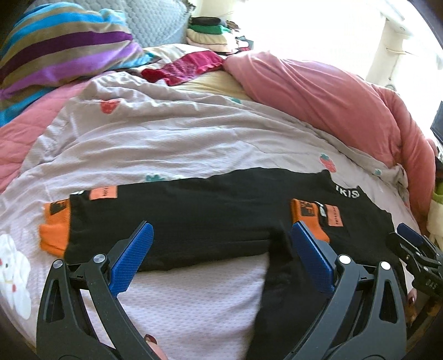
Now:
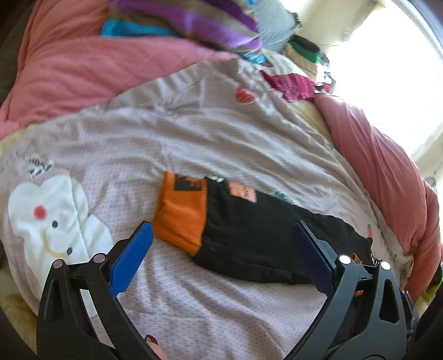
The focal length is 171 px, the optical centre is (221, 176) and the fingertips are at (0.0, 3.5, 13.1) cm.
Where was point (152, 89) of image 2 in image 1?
[38, 147]
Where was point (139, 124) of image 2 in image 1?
[33, 178]
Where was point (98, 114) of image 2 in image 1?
[11, 185]
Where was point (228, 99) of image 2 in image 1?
[97, 117]
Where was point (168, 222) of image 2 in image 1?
[45, 238]
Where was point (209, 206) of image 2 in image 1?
[71, 217]
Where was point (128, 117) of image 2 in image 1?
[25, 178]
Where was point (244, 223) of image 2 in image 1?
[105, 219]
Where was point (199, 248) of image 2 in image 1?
[64, 252]
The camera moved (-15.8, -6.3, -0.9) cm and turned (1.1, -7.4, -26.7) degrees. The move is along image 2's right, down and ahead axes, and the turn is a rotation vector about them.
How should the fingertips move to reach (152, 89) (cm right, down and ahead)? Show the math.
In image 1: (38, 147)
Lens distortion: too large to triangulate
Depth ≈ 23.0 cm
Right of the camera ≈ -10.9 cm
Down from the camera ≈ -13.8 cm
From the fingertips = (right, down, depth) - fingertips = (-10.9, -13.8, 23.0) - (0.0, 3.5, 13.1) = (-10.9, -17.3, 9.9) cm
Between the fingers? no
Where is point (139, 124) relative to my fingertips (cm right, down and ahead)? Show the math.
In image 1: (33, 178)
Lens distortion: too large to triangulate
Depth ≈ 19.6 cm
Right of the camera ≈ -10.6 cm
Down from the camera ≈ -6.8 cm
From the fingertips = (right, down, depth) - fingertips = (-10.6, -6.8, 19.6) - (0.0, 3.5, 13.1) = (-10.6, -10.3, 6.5) cm
Between the fingers? no
